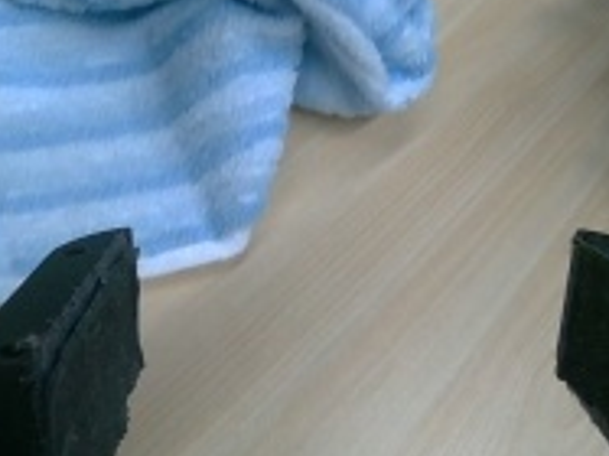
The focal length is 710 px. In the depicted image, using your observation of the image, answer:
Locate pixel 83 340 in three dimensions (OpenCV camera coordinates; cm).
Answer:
(-2.5, 1.3, 7.8)

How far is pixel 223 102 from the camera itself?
0.196 m

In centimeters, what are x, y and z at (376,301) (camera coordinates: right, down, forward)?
(2.1, 2.2, 21.4)

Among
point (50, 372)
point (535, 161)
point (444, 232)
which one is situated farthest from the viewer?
point (535, 161)

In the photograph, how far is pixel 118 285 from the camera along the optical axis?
0.297ft

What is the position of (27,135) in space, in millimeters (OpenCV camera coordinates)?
(-74, -25, 188)

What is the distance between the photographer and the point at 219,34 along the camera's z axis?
196mm

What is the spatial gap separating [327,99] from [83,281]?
0.148 m

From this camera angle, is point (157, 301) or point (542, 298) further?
point (542, 298)

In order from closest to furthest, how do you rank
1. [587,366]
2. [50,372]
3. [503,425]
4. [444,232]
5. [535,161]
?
[50,372], [587,366], [503,425], [444,232], [535,161]

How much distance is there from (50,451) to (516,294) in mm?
192

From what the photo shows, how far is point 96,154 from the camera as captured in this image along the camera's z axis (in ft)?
0.639

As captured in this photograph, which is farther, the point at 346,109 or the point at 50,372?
the point at 346,109

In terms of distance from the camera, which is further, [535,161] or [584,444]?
[535,161]

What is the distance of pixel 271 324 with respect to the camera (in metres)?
0.198

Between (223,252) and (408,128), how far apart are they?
0.092 m

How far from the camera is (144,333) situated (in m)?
0.183

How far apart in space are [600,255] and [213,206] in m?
0.123

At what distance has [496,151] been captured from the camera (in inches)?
10.42

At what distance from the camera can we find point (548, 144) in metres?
0.278

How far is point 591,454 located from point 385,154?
115 mm

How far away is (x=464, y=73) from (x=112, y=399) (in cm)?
22.5

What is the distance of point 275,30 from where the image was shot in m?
0.200
